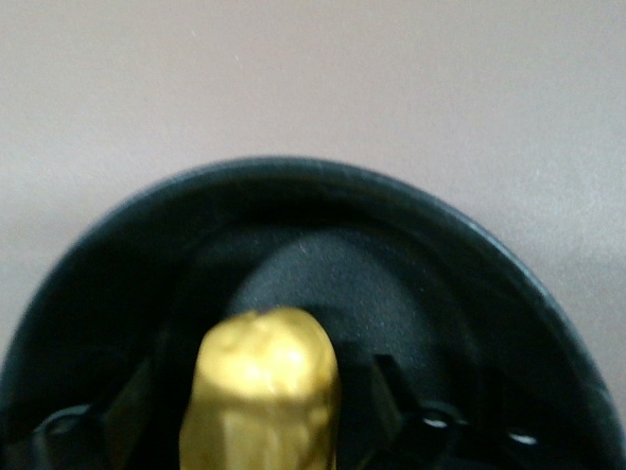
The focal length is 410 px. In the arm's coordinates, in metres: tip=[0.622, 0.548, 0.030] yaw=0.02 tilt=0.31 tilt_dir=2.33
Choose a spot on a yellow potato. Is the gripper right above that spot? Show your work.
Yellow potato: at (261, 386)
Spot straight below the gripper: (262, 366)
Offset right in the image ≈ 0.006 m
Offset up in the image ≈ -0.001 m
Image right, in the arm's axes = (cos(yaw), sin(yaw)) = (cos(0.02), sin(0.02)) = (1.000, 0.020)
Image up, in the arm's axes = (-sin(yaw), cos(yaw)) = (-0.020, 1.000)
Move = offset right × image right + offset up × image up = 0.006 × (1.000, 0.020) + (-0.001) × (-0.020, 1.000) = (0.006, -0.001) m
New position = tip + move = (0.622, 0.548) + (0.006, -0.001) = (0.628, 0.547) m
Length of the move = √(0.006² + (-0.001)²) = 0.006 m
Lined up (within 0.02 m)? 0.006 < 0.02, so yes
